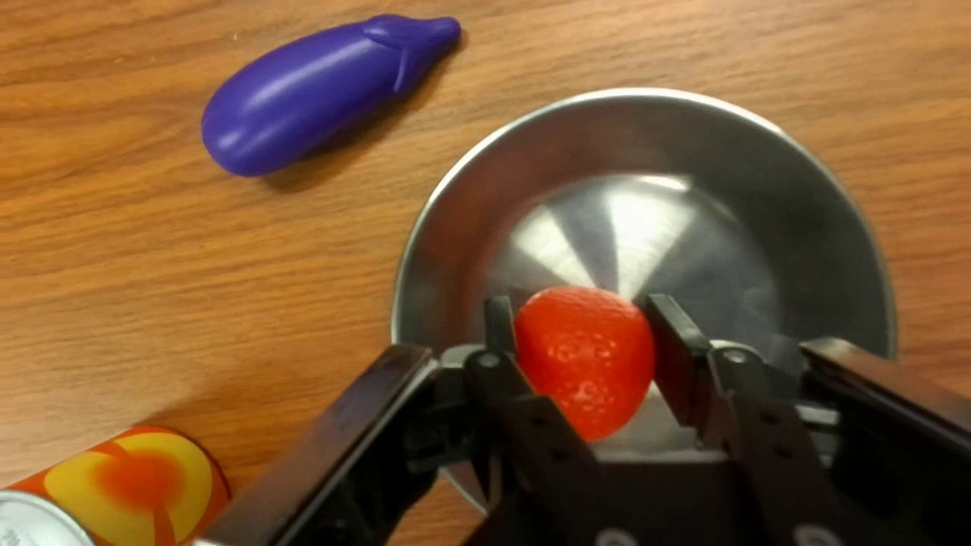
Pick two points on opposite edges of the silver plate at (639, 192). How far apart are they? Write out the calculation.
Actual span ≈ 12.5 cm
Edge pixels: (419, 215), (871, 236)
Span in pixels = √((871 - 419)² + (236 - 215)²) = 452 px
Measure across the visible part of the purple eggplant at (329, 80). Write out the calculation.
Actual span ≈ 2.9 cm
Edge pixels: (303, 38), (354, 120)
Span in pixels = √((354 - 303)² + (120 - 38)²) = 97 px
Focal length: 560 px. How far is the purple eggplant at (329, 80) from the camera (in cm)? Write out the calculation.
Distance from the camera = focal length × actual span / span in pixels = 560 × 2.9 / 97 = 16.7 cm
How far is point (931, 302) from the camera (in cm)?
17.8
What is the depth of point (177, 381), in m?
0.22
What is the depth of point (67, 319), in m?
0.22
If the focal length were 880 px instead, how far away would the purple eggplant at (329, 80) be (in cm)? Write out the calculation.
Distance from the camera = focal length × actual span / span in pixels = 880 × 2.9 / 97 = 26.3 cm
